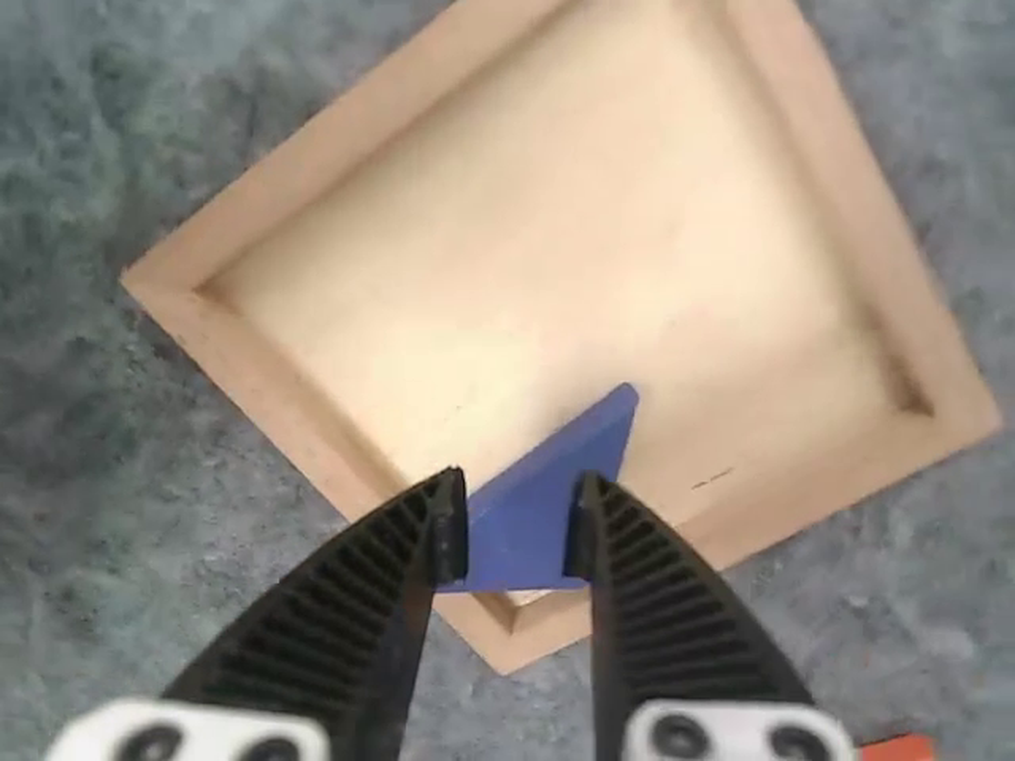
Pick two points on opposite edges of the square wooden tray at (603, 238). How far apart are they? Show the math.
Actual size: about 12.8 cm
Edges: (275, 444), (867, 146)
Apparent size = sqrt((867 - 275)^2 + (444 - 146)^2) = 663 px
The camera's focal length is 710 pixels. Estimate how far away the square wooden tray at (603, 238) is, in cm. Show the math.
Distance from the camera = focal length * actual size / apparent size = 710 * 12.8 / 663 = 13.7 cm
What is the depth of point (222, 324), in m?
0.140
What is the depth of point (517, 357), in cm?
14.9
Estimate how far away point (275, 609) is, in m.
0.092
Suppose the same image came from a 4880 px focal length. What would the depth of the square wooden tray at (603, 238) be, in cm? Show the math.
Distance from the camera = focal length * actual size / apparent size = 4880 * 12.8 / 663 = 94.2 cm
